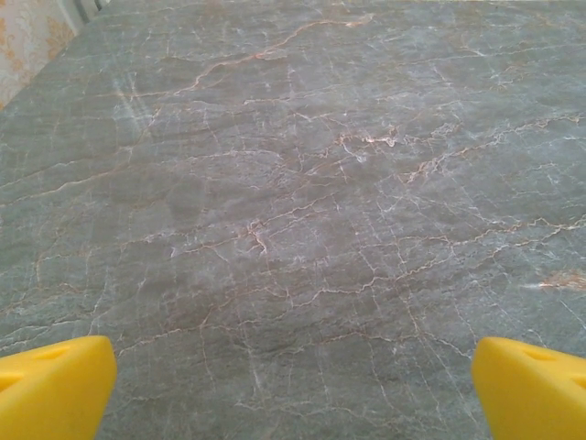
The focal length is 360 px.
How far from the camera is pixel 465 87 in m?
0.27

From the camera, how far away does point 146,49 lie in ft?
1.08

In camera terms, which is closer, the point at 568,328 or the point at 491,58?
the point at 568,328

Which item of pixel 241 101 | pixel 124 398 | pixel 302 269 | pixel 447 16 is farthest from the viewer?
pixel 447 16

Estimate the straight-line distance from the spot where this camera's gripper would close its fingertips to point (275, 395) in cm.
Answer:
6.5

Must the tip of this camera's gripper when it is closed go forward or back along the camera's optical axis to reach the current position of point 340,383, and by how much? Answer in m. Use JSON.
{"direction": "forward", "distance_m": 0.054}

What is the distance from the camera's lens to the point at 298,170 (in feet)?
0.73

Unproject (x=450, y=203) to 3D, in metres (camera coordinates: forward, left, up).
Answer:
(0.201, -0.090, 0.009)

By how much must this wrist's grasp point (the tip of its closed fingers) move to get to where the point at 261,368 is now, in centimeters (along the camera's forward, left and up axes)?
(6.0, 1.3, -2.8)

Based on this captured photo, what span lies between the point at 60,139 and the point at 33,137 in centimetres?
2.3

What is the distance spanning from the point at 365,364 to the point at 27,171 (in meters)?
0.24

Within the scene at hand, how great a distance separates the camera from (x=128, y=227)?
203 mm

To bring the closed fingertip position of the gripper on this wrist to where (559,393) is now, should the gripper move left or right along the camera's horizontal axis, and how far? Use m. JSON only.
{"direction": "right", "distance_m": 0.048}

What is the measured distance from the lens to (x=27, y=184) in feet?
0.75

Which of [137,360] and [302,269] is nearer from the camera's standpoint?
[137,360]

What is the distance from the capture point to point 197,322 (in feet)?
0.55

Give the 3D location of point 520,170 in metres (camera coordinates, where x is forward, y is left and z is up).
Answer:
(0.213, -0.139, 0.030)

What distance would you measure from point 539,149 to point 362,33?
184 mm

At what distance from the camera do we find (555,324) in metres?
0.16

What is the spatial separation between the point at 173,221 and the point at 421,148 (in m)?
0.16

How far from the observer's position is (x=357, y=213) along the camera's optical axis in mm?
201

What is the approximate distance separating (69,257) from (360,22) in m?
0.31

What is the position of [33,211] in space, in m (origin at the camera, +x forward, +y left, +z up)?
(0.215, 0.154, 0.006)

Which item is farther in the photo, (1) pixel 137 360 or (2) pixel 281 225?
(2) pixel 281 225

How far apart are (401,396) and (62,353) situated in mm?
122

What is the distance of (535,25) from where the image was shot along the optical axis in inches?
12.49

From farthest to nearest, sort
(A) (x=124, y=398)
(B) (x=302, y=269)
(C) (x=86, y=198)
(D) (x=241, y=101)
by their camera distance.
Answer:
(D) (x=241, y=101) > (C) (x=86, y=198) > (B) (x=302, y=269) > (A) (x=124, y=398)
